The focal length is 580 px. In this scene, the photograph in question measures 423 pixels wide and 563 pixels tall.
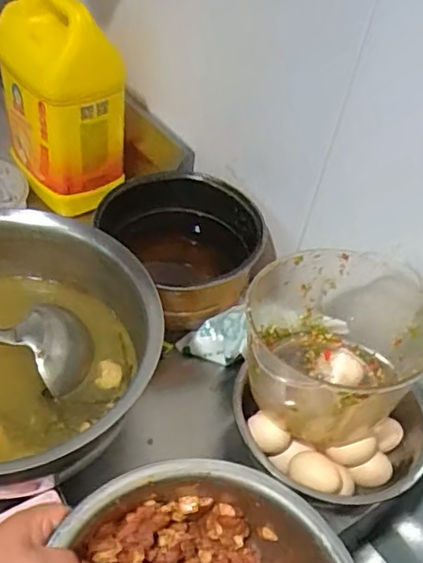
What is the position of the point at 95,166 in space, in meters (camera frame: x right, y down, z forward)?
(-0.177, -0.170, 0.895)

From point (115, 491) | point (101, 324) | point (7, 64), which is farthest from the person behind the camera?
point (7, 64)

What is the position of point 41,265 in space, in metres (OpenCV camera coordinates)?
(-0.197, -0.017, 0.665)

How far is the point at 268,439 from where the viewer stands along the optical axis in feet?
1.96

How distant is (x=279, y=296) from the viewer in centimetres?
62.9

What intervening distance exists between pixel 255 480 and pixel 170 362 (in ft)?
0.88

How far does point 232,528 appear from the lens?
19.96 inches

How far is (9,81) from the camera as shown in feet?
2.74

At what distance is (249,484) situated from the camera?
488 mm

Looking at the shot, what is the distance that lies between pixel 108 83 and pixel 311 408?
1.611ft

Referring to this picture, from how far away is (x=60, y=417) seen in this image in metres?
0.56

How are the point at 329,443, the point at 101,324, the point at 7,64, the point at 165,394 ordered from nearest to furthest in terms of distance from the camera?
the point at 329,443, the point at 101,324, the point at 165,394, the point at 7,64

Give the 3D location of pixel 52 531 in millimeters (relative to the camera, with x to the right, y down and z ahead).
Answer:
(-120, 190, 414)

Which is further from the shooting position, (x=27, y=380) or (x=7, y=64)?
(x=7, y=64)

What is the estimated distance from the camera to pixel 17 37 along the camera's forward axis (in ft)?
2.70

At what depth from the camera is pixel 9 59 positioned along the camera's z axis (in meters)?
0.83

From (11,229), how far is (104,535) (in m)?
0.35

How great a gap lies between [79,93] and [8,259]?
260 millimetres

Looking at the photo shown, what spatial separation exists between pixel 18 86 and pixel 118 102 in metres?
0.14

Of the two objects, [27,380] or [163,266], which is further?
[163,266]

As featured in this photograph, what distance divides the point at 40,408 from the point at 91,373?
6.6cm

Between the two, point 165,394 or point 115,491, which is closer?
point 115,491

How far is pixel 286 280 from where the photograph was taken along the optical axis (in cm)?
61.4
